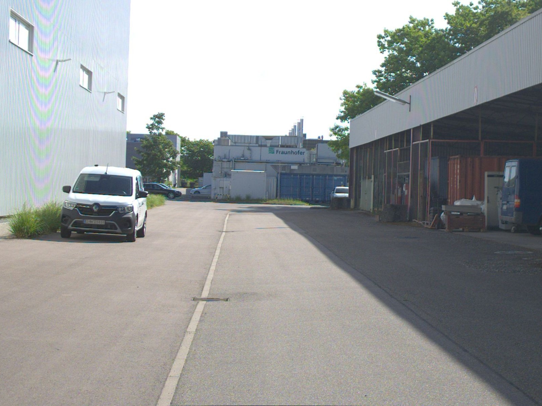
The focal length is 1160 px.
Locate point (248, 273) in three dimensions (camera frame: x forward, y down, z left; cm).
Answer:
(2017, 122, 39)

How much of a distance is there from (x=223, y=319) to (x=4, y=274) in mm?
5301

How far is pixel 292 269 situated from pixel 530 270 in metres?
4.16

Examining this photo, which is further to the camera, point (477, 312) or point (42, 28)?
point (42, 28)

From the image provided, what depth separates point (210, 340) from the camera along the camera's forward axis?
1153 cm

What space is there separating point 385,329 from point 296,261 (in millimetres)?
10877

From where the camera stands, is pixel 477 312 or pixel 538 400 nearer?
pixel 538 400

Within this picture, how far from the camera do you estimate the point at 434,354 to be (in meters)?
10.4

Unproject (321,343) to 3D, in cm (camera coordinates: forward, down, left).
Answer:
(1121, 135, -49)

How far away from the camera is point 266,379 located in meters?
9.26

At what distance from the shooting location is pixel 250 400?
8.22 meters

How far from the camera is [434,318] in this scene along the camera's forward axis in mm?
13245

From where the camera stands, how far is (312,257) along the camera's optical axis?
949 inches

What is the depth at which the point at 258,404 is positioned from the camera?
8.14 metres

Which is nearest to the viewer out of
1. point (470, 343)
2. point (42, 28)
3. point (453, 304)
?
point (470, 343)

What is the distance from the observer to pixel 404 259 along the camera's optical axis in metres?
23.5

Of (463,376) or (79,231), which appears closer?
(463,376)

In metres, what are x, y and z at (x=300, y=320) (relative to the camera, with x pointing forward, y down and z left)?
(13.22, 1.33, -0.34)

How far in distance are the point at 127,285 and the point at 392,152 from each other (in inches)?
1771

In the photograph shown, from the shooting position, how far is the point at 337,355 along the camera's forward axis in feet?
34.0

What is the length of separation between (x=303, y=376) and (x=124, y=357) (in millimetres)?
1761

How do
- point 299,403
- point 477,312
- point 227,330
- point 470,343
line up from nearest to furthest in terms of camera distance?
point 299,403 < point 470,343 < point 227,330 < point 477,312

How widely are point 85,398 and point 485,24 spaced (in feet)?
245
